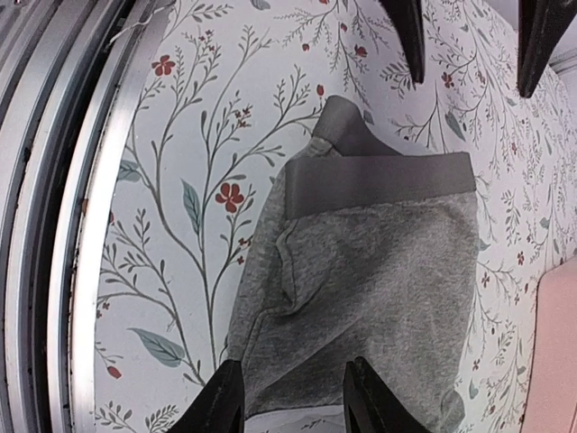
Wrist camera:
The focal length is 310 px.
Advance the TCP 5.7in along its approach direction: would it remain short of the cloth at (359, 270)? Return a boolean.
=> false
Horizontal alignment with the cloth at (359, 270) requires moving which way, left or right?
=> Measured against the claw, the cloth at (359, 270) lies right.
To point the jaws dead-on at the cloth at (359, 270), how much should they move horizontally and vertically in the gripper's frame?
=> Aligning the claw with the cloth at (359, 270) in the end effector's frame takes 1.6in to the right and 0.8in down.
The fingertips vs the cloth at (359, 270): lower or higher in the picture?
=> In the picture, the fingertips appear lower than the cloth at (359, 270).
